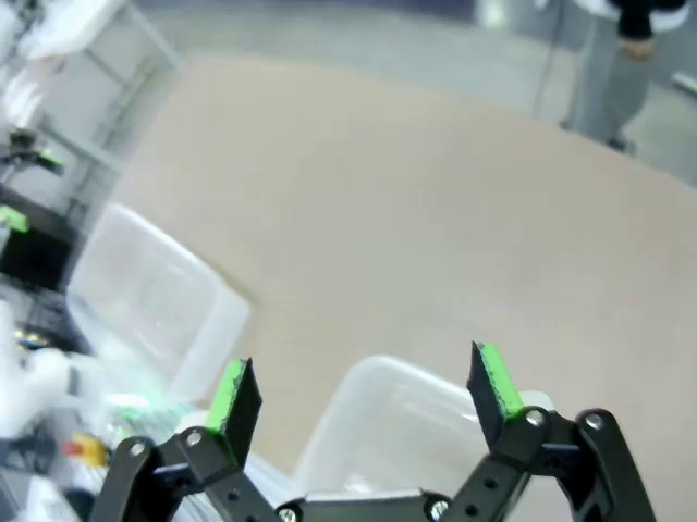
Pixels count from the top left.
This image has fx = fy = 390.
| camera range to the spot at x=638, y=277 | 39.9 cm |
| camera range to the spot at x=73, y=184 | 219.3 cm |
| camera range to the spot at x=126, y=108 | 224.9 cm |
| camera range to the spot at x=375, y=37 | 172.6 cm |
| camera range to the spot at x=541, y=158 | 48.2 cm |
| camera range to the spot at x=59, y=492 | 69.5 cm |
